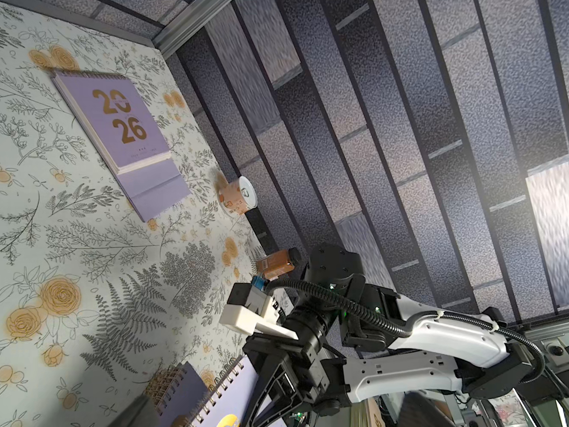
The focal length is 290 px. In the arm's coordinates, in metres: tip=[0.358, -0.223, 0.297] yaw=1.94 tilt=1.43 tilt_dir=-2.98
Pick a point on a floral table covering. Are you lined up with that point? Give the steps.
Floral table covering: at (32, 300)
Where the gripper would land if lowered vertically: below the picture
Gap right in the picture ~ -0.031 m
Gap up in the picture ~ 0.139 m
Picture right, in the arm's axes = (cos(yaw), sin(yaw)) = (cos(1.94), sin(1.94)) = (-0.361, 0.933)
Picture up, in the arm's axes = (-sin(yaw), cos(yaw)) = (-0.933, -0.361)
Move = gap right * picture right + gap up * picture up = -0.031 * (-0.361, 0.933) + 0.139 * (-0.933, -0.361) = (-0.118, -0.079) m
New position = tip + move = (0.358, -0.223) + (-0.118, -0.079) = (0.240, -0.302) m
Distance to move = sqrt((-0.118)**2 + (-0.079)**2) = 0.142 m
Lined up (within 0.02 m)? 0.142 >= 0.02, so no
